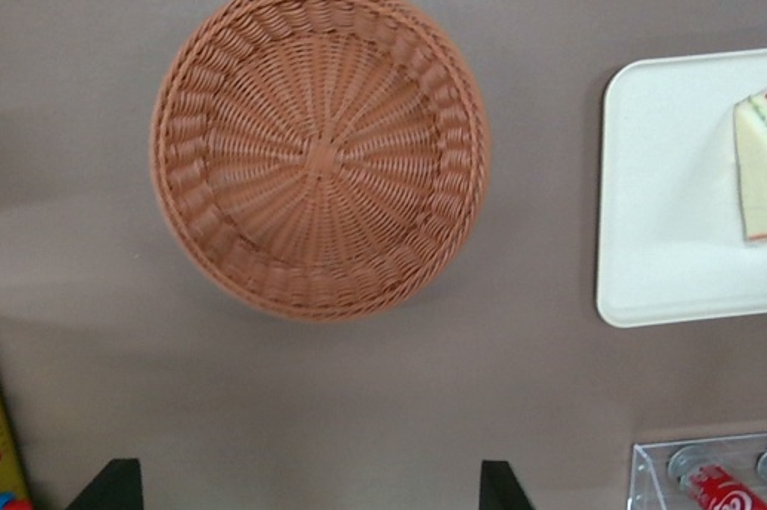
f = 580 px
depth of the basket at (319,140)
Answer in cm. about 53.4 cm
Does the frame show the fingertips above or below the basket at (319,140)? below
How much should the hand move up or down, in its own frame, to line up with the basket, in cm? 12.3 cm up
